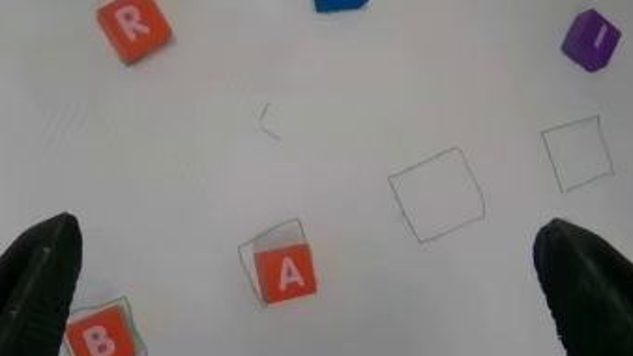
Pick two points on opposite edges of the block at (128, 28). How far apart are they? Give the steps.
Real size ≈ 3.1 cm
Edges: (109, 40), (159, 11)
Apparent size = √((159 − 109)² + (40 − 11)²) = 58 px
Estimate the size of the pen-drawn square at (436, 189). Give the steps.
Real size ≈ 4.9 cm
Edges: (423, 161), (455, 229)
Apparent size = √((455 − 423)² + (229 − 161)²) = 75 px
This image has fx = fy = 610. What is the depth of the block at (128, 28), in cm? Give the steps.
Distance from the camera = focal length × real size / apparent size = 610 × 3.1 / 58 = 32.6 cm
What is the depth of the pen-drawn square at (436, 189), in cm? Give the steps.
Distance from the camera = focal length × real size / apparent size = 610 × 4.9 / 75 = 39.9 cm
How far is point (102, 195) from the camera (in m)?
0.335
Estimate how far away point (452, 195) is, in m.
0.395
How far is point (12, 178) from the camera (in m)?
0.322
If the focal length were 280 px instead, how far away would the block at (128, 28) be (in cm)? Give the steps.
Distance from the camera = focal length × real size / apparent size = 280 × 3.1 / 58 = 15.0 cm
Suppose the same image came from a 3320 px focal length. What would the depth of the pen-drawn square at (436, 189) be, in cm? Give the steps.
Distance from the camera = focal length × real size / apparent size = 3320 × 4.9 / 75 = 216.9 cm
